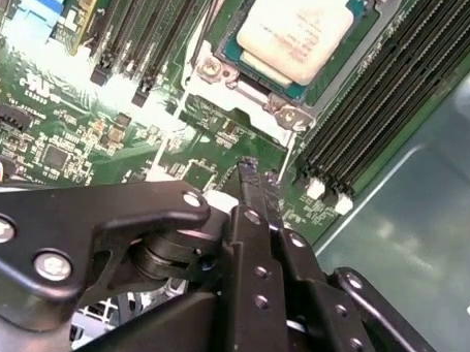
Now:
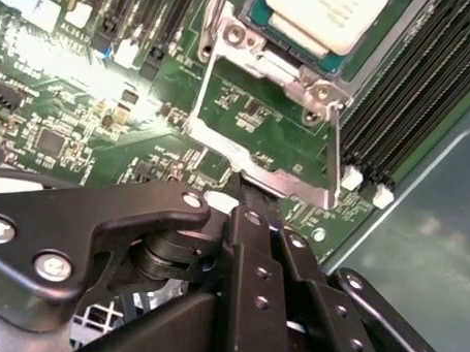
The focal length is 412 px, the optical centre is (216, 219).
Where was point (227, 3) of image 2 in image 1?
[205, 42]
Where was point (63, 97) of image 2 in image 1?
[66, 119]
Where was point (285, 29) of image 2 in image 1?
[254, 63]
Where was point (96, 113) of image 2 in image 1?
[95, 132]
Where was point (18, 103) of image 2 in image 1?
[27, 125]
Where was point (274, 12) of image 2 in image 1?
[244, 50]
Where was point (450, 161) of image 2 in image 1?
[402, 174]
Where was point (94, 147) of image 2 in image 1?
[93, 161]
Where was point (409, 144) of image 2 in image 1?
[367, 158]
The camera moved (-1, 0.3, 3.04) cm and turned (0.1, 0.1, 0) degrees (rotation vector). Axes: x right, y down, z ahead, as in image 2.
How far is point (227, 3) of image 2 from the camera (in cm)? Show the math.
Match in image 1: (205, 42)
Lens distortion: small
Without the rotation = (205, 42) rotated by (-0.1, -0.1, 0) degrees = (204, 43)
Disparity in y = 43 - 3 = 40 px
Pixels from centre = 43 - 219 = -176 px
Depth = (focal length · move down - pixels from centre · move ahead) / disparity = (412 · 0.3 - (-176) · 3.04) / 40 = (123.6 - (-535.04)) / 40 = 658.64 / 40 = 16.5 cm
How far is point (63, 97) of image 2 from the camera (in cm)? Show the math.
Match in image 1: (66, 119)
Lens distortion: small
Without the rotation = (66, 119) rotated by (-0.1, -0.1, 0) degrees = (65, 120)
Disparity in y = 120 - 97 = 23 px
Pixels from centre = 120 - 219 = -99 px
Depth = (focal length · move down - pixels from centre · move ahead) / disparity = (412 · 0.3 - (-99) · 3.04) / 23 = (123.6 - (-300.96)) / 23 = 424.56 / 23 = 18.5 cm
